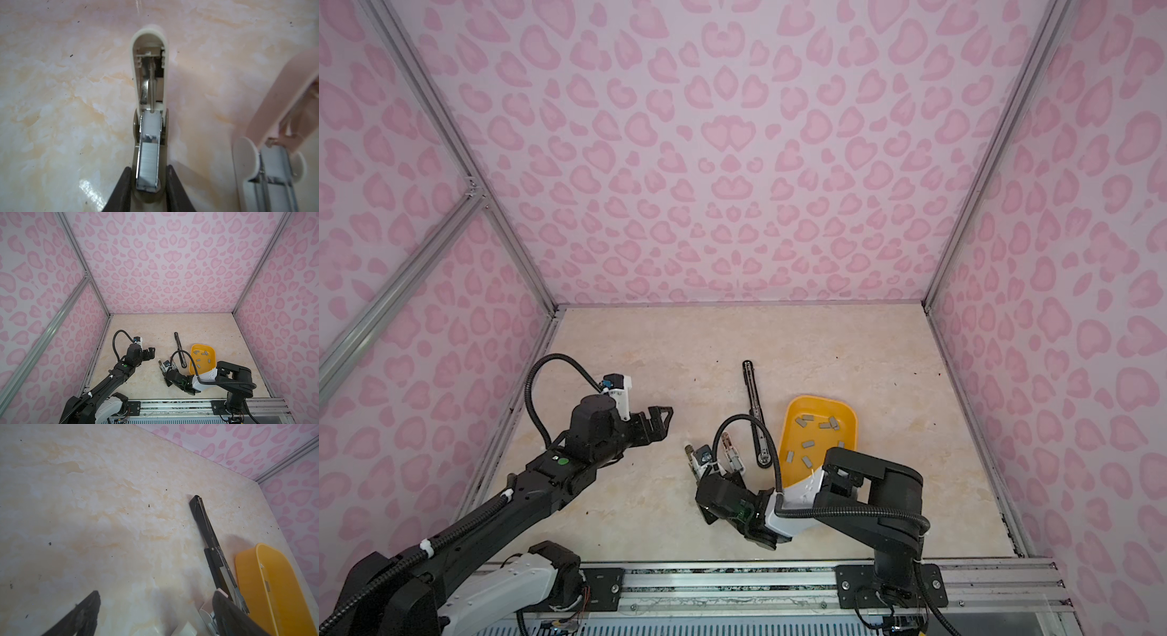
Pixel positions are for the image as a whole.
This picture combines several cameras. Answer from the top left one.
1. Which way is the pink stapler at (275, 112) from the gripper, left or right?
right
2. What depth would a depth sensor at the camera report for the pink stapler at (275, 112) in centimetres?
6.5
